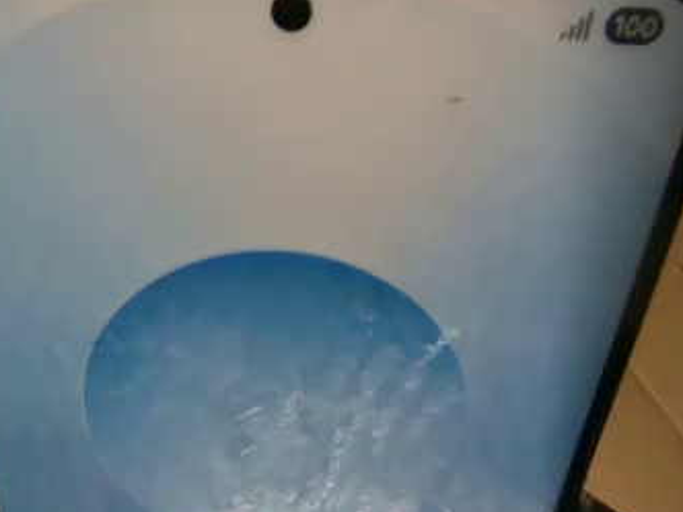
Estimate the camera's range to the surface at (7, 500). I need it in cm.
7.8
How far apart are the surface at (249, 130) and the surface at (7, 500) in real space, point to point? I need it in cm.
5.5
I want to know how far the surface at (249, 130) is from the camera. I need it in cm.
6.3
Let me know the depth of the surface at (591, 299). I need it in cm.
7.2
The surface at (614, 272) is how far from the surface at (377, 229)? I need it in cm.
2.5
